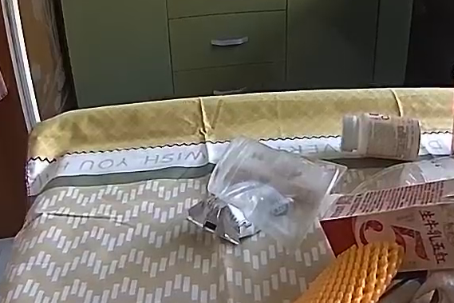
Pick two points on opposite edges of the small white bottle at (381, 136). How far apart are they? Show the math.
Actual span ≈ 8.2 cm
Opposite edges: (342, 132), (420, 140)
Apparent span = √((420 - 342)² + (140 - 132)²) = 78 px
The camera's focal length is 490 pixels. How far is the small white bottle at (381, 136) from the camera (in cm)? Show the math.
Distance = focal length × actual span / apparent span = 490 × 8.2 / 78 = 51.5 cm
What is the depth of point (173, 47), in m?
1.822
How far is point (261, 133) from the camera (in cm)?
56.7
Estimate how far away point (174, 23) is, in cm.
176.7
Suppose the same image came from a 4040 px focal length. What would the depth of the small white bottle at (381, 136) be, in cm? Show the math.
Distance = focal length × actual span / apparent span = 4040 × 8.2 / 78 = 424.7 cm
